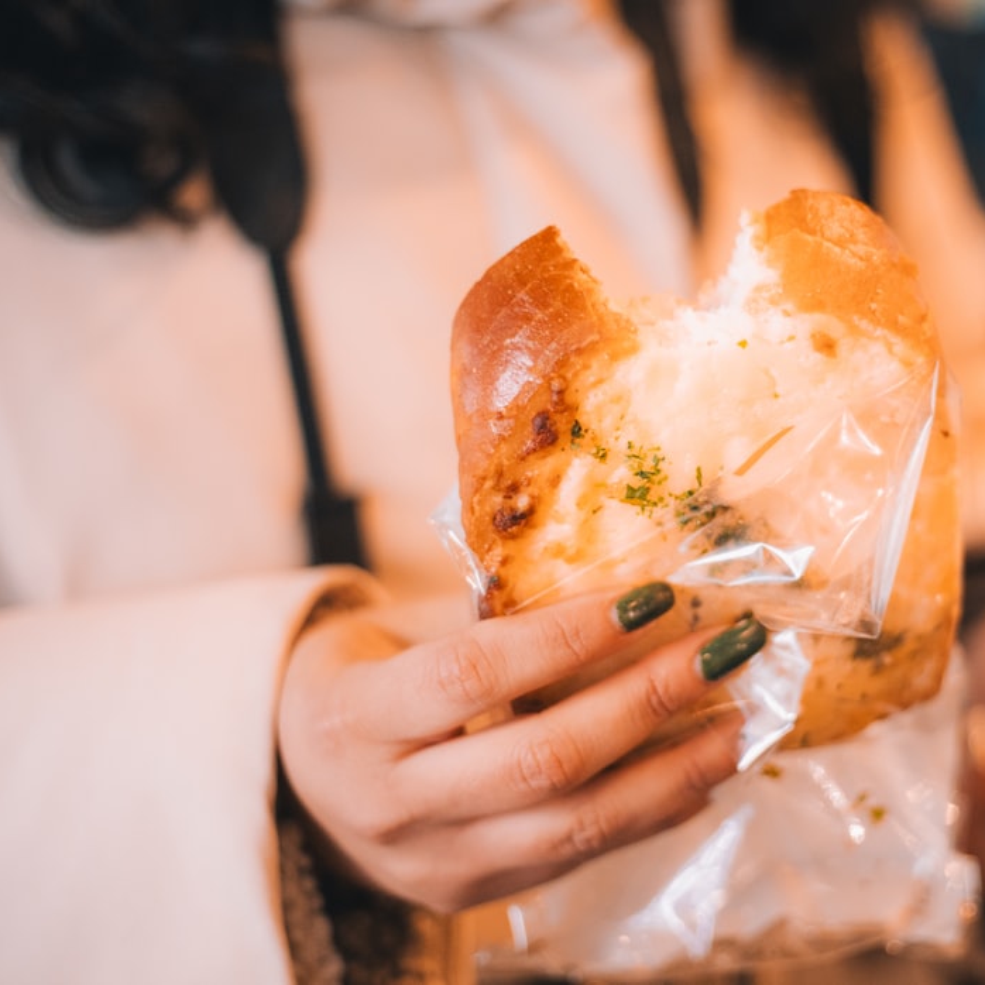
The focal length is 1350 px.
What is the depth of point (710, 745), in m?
0.267
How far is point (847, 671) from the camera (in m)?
0.274
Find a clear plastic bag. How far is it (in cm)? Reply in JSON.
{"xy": [782, 800], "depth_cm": 30.0}
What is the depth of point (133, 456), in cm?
32.6
